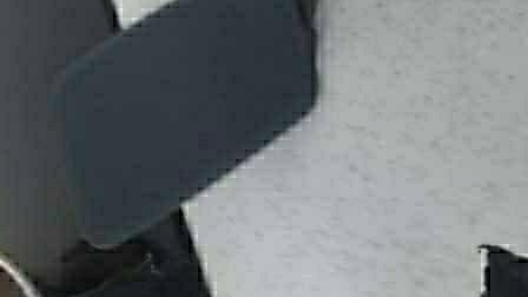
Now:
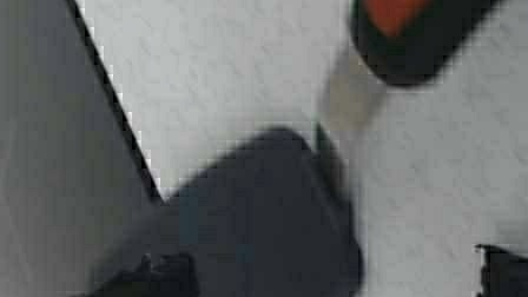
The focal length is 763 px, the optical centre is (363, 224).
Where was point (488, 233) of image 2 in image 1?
[432, 56]
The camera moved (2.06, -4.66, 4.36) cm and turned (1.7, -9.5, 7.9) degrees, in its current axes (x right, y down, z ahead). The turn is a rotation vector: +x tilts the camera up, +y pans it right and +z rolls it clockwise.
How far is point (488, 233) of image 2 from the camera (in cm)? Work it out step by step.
Same point in image 1: (432, 56)
Lens distortion: small
With the camera's turn undone = (432, 56) rotated by (-1.7, 9.5, -7.9) degrees = (538, 59)
Shift in y = 59 − 233 = -174 px
Pixels from centre = 59 − 224 = -165 px
Depth = (focal length × move down − pixels from centre × move ahead) ÷ shift = (763 × (-4.66) − (-165) × 4.36) ÷ (-174) = (-3555.58 − (-719.4)) ÷ (-174) = -2836.18 ÷ (-174) = 16.3 cm
